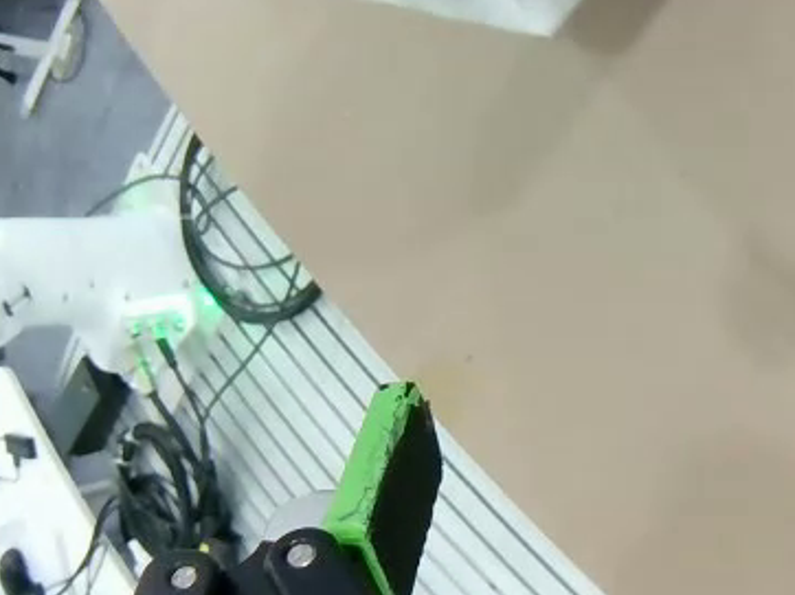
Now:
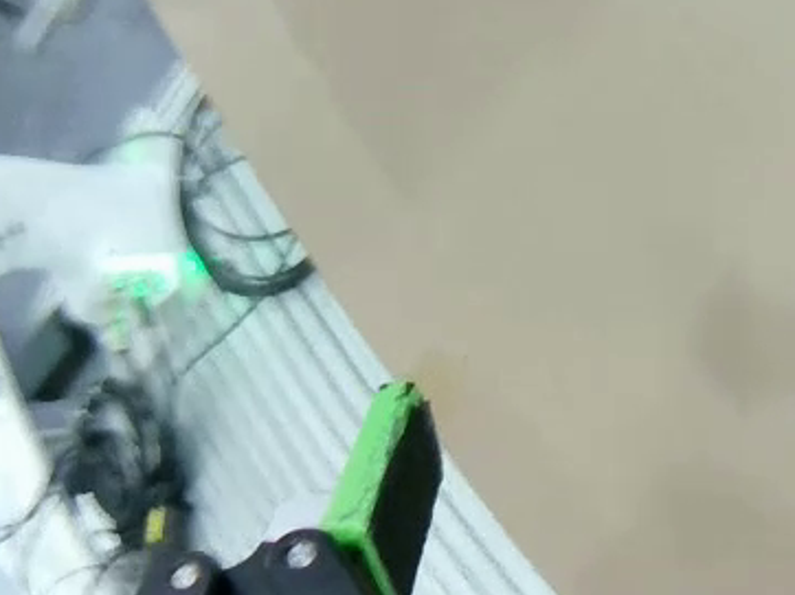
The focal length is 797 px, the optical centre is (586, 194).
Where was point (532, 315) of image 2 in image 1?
[530, 304]
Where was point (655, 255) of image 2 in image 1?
[641, 230]
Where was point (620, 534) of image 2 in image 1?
[642, 509]
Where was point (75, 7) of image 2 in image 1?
[67, 64]
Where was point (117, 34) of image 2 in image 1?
[112, 85]
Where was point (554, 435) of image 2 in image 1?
[566, 420]
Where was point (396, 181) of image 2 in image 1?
[384, 191]
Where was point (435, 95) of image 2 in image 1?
[411, 102]
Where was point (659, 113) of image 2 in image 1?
[628, 89]
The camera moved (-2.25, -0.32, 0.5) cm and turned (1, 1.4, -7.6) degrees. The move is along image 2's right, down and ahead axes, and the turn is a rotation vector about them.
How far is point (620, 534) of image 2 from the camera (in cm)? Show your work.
Match in image 1: (642, 509)
Lens distortion: too large to triangulate
Depth by eye ≈ 43.8 cm
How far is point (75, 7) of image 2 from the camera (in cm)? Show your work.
Match in image 1: (67, 64)
Lens distortion: too large to triangulate
Depth by eye ≈ 208.0 cm
